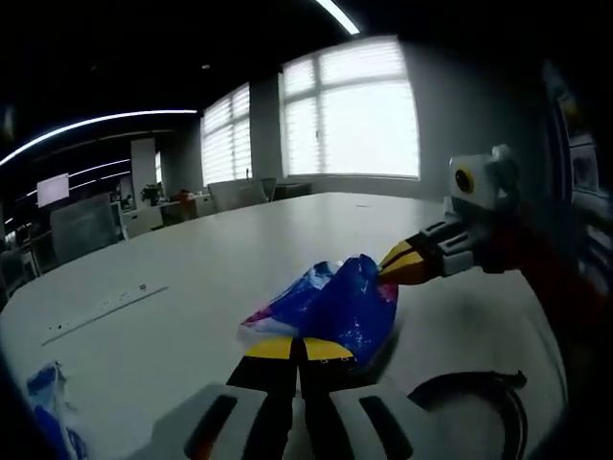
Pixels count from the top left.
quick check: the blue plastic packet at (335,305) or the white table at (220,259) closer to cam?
the blue plastic packet
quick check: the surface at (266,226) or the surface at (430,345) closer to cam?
the surface at (430,345)
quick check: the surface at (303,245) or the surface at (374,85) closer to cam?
the surface at (303,245)
